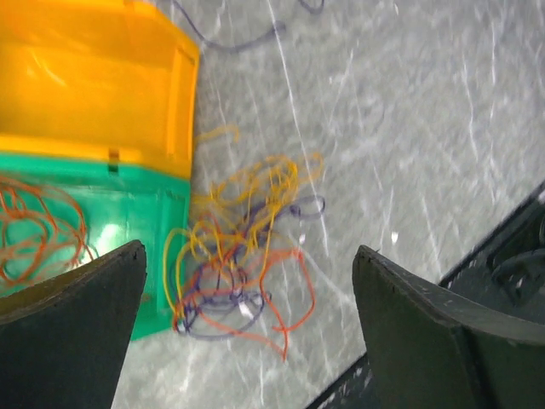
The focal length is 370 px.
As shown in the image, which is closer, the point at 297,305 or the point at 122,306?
the point at 122,306

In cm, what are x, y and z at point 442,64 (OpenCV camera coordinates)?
(20.3, -16.7, 44.1)

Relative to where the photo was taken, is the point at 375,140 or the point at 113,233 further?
the point at 375,140

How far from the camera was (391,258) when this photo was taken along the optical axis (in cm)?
39.6

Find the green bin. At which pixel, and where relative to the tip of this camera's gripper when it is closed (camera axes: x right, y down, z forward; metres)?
(134, 213), offset (-0.112, -0.011, 0.172)

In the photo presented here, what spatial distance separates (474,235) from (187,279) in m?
0.330

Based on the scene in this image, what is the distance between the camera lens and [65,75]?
0.314 m

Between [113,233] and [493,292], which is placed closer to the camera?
[113,233]

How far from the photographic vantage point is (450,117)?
17.20 inches

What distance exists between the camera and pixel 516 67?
47.6cm

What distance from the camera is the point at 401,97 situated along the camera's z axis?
0.419 metres

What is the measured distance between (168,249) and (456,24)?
43.3cm

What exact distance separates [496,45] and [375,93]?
195mm

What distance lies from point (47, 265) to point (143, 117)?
0.150 metres

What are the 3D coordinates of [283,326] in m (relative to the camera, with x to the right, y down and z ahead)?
(0.010, 0.118, 0.355)

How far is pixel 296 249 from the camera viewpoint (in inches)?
14.41

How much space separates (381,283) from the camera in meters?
0.112

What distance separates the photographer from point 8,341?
0.221ft
